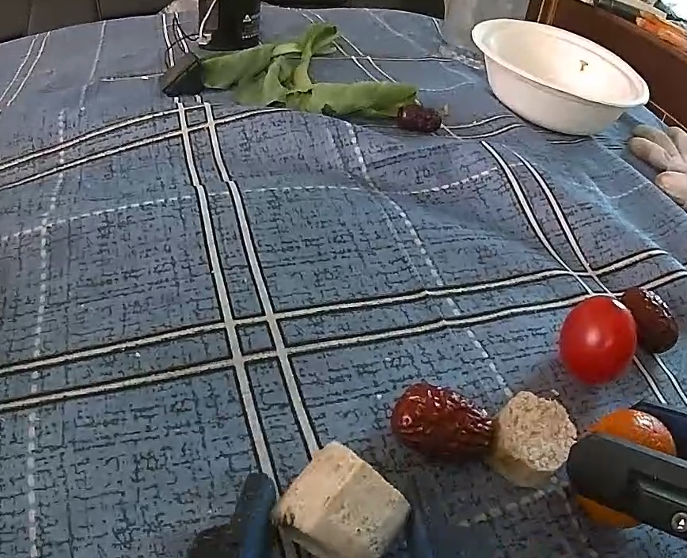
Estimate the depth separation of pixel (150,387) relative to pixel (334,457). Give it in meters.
0.037 m

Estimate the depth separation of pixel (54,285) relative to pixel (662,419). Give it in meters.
0.040 m

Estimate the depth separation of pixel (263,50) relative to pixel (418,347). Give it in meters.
0.182 m

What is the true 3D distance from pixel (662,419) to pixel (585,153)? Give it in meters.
0.252 m

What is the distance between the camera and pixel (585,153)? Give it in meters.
0.323 m

